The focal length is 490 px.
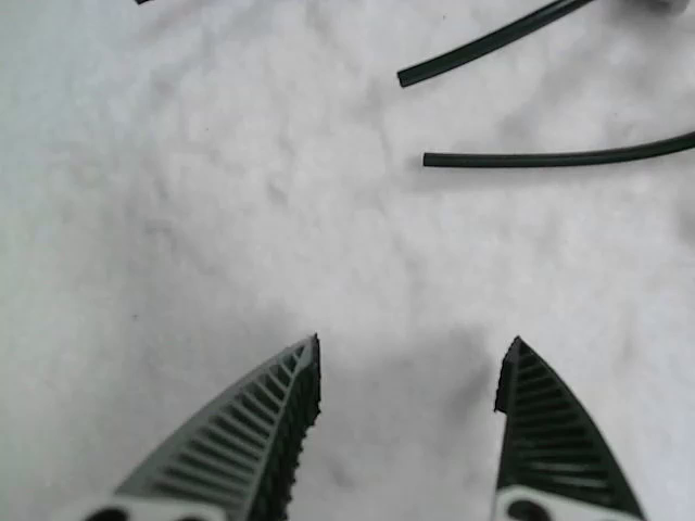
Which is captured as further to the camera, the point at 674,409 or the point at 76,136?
the point at 76,136

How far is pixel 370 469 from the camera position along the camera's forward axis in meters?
0.12

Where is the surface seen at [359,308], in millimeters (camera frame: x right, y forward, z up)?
(6, 127, -14)

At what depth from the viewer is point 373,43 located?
0.424 ft

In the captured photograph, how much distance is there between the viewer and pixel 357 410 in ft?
0.41

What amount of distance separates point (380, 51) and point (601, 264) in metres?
0.08

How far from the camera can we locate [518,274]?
12.0cm

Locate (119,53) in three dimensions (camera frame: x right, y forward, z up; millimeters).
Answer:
(-64, 145, 59)

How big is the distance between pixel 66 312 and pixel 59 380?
0.02 m

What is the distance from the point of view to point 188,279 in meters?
0.14

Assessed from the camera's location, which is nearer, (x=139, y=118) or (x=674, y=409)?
(x=674, y=409)

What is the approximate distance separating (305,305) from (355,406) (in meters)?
0.03

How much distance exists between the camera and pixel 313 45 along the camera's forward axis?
5.22 inches

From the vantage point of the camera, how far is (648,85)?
0.380 ft

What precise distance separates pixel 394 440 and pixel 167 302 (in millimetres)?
71

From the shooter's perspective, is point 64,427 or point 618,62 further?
point 64,427

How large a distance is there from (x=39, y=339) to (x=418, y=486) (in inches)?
4.52

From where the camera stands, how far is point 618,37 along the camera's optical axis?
118 mm

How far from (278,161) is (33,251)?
0.263 feet

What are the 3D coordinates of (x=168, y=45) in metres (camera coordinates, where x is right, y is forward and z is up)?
(-0.048, 0.142, 0.060)

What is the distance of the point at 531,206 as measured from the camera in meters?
0.12
